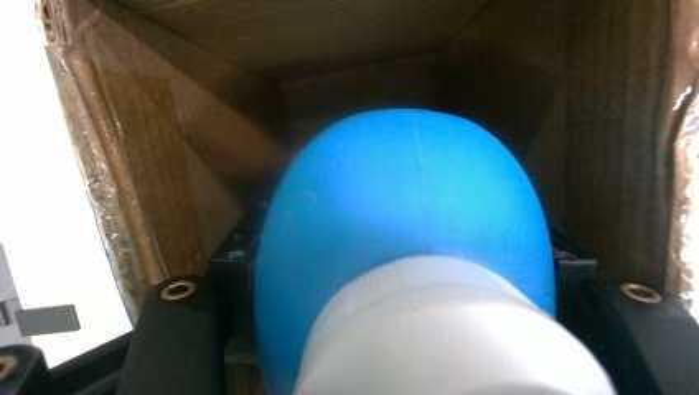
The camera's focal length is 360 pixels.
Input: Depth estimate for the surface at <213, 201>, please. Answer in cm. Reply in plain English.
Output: In camera coordinates, the surface at <213, 201> has a depth of 9.1 centimetres.
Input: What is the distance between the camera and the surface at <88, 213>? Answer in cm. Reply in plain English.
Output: From the viewpoint of this photo, the surface at <88, 213> is 25.4 centimetres away.
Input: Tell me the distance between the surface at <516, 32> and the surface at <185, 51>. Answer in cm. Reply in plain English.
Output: The surface at <516, 32> and the surface at <185, 51> are 9.3 centimetres apart.
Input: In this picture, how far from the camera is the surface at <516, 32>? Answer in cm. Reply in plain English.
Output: The camera depth at the surface at <516, 32> is 10.3 centimetres.
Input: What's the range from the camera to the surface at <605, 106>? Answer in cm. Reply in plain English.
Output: The camera depth at the surface at <605, 106> is 7.4 centimetres.
